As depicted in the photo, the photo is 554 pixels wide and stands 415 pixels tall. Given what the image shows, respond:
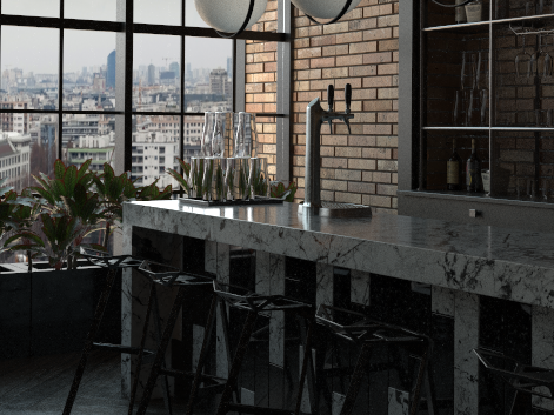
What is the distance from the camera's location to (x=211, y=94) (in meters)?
6.82

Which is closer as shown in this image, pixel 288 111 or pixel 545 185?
pixel 545 185

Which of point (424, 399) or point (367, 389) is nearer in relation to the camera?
point (424, 399)

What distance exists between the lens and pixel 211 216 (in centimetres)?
413

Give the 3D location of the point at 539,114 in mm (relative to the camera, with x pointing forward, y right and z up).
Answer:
(5403, 1349, 481)

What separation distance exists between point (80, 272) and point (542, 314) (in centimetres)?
335

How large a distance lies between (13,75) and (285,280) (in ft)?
9.09

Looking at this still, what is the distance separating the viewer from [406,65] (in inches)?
238

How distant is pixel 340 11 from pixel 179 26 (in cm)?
284

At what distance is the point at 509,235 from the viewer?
3484 millimetres

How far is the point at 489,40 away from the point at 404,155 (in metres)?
0.84

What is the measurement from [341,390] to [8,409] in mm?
1656

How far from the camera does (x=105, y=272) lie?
586cm

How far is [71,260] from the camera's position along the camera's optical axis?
19.4ft

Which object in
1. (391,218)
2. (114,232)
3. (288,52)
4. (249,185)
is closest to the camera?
(391,218)

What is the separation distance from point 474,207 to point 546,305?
288 cm

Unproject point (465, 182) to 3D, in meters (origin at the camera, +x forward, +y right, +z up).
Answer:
(6.29, 1.12, 0.15)

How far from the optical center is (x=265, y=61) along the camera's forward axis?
7.03 meters

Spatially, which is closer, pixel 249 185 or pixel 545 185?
pixel 249 185

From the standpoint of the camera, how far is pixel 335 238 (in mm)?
3436

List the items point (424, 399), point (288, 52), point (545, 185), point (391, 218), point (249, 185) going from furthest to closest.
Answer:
point (288, 52), point (545, 185), point (249, 185), point (391, 218), point (424, 399)

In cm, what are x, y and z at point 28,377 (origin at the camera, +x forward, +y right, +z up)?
(521, -123, -84)

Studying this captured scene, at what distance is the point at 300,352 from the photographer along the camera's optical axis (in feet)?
13.1
